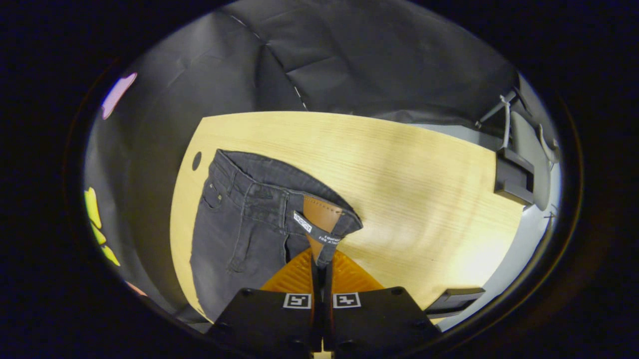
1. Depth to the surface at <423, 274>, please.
108 mm.
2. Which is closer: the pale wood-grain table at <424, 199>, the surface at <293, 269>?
The surface at <293, 269>.
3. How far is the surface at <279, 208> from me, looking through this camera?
173 mm.
